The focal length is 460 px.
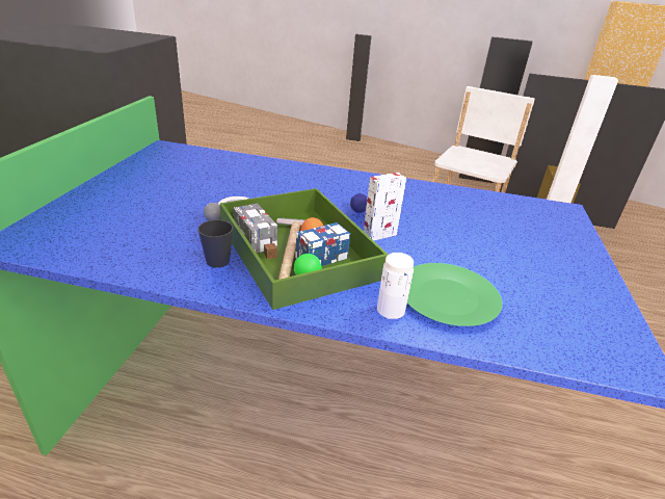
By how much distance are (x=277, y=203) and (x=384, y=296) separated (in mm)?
511

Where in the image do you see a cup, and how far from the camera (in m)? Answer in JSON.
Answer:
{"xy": [216, 244], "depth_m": 1.092}

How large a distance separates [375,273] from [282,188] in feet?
1.901

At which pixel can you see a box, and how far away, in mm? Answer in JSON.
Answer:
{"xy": [256, 226], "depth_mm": 1176}

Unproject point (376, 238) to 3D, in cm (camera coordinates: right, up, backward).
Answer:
(12.6, 3.1, -130.4)

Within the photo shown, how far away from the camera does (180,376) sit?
1.860 meters

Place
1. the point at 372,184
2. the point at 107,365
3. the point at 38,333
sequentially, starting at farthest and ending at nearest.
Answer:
the point at 107,365 > the point at 38,333 > the point at 372,184

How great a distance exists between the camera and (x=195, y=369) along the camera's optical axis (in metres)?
1.898

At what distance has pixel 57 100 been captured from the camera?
2.047 metres

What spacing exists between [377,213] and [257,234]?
0.334 meters

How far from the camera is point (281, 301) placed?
3.336 feet

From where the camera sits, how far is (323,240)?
113.1 centimetres

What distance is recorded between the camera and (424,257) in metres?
1.248

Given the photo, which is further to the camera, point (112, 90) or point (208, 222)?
point (112, 90)

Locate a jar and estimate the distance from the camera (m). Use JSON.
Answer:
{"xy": [395, 285], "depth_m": 0.964}

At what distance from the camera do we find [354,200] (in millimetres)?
1408

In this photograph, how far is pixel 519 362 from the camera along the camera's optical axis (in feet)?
3.068

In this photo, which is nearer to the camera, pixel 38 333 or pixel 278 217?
pixel 278 217

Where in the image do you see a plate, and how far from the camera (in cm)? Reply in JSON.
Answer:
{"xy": [453, 294], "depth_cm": 110.7}

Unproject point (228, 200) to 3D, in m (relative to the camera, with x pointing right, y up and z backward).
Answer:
(-0.320, 0.151, -1.399)

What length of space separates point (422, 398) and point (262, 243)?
1057 millimetres
